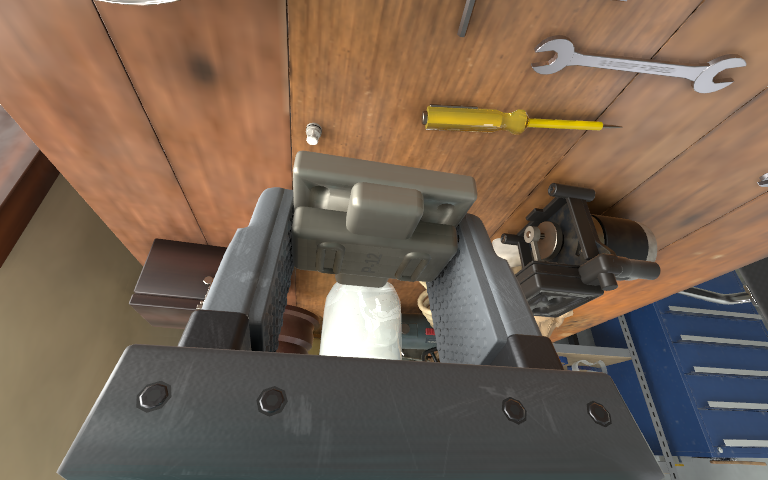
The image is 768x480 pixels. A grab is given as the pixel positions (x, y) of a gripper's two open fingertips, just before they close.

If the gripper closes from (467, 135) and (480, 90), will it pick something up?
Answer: Yes

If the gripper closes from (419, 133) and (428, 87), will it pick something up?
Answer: No

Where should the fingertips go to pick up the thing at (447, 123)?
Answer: [[509, 138], [530, 93]]

